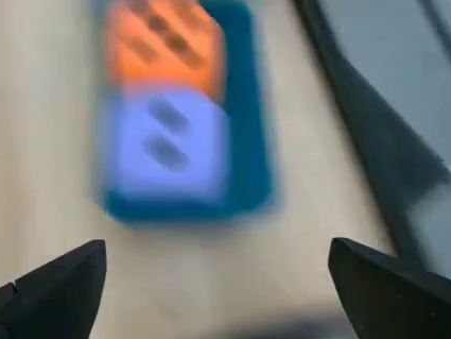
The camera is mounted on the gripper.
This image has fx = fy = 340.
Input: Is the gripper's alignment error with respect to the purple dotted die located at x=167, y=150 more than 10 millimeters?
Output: Yes.
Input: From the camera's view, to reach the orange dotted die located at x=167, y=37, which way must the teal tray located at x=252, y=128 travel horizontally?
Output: left
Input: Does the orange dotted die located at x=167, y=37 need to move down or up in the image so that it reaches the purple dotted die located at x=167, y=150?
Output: down
